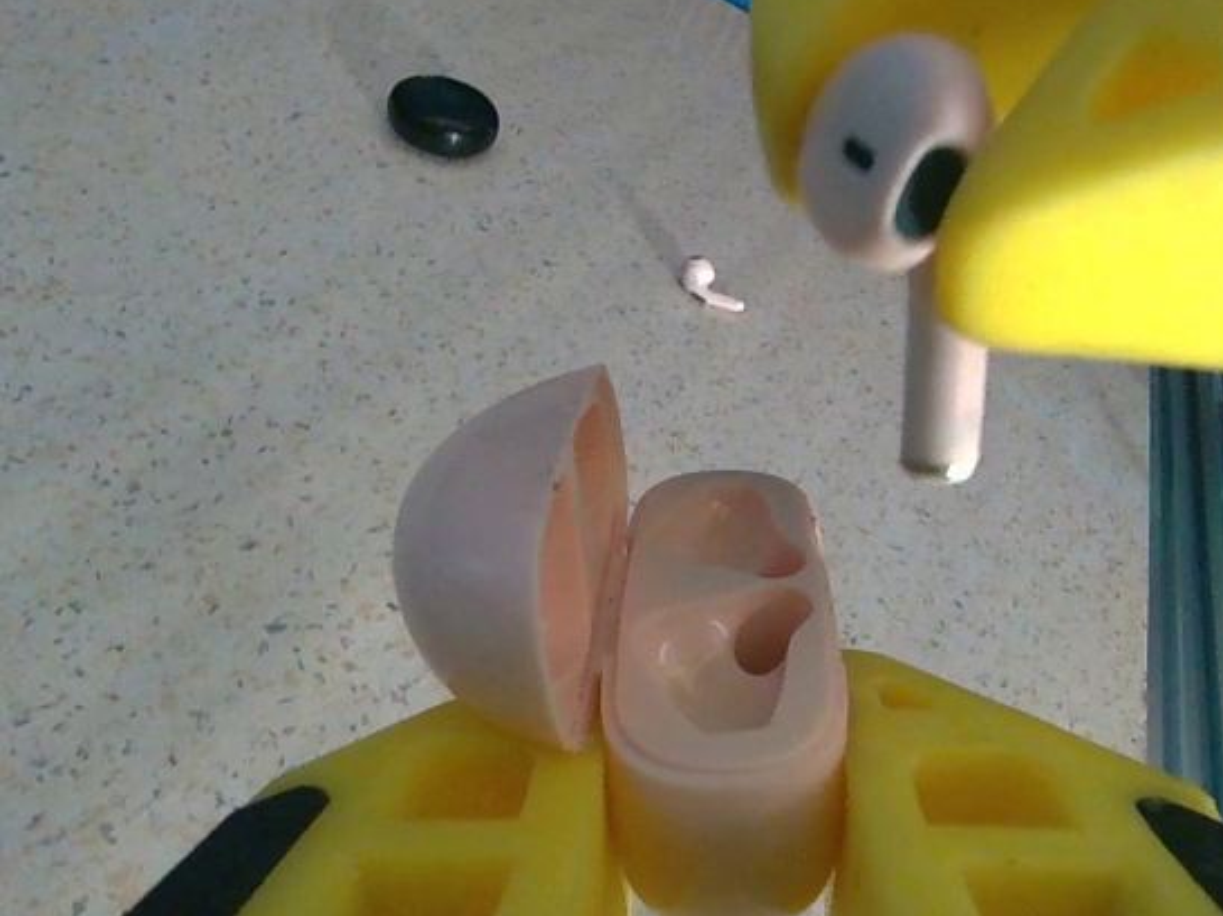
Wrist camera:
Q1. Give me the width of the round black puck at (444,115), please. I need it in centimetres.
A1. ~4.8cm

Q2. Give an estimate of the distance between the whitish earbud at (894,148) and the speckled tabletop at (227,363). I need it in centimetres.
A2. ~27.7cm

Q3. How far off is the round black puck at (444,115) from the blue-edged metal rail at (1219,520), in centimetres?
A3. ~41.5cm

